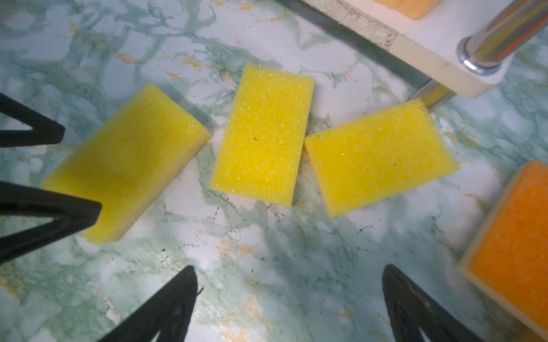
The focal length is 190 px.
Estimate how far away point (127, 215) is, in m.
0.148
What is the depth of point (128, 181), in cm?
15.2
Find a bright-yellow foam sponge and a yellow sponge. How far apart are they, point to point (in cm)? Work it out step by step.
Bright-yellow foam sponge: at (124, 165), depth: about 15.5 cm
Yellow sponge: at (255, 170), depth: about 15.6 cm
Offset in the image plane: about 10.7 cm
Depth offset = 15.6 - 15.5 = 0.1 cm
Straight-line distance = sqrt(offset in the image plane^2 + depth offset^2) = sqrt(10.7^2 + 0.1^2) = 10.7 cm
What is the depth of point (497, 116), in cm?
20.0
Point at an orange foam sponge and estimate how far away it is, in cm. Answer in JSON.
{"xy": [503, 262], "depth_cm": 14.0}
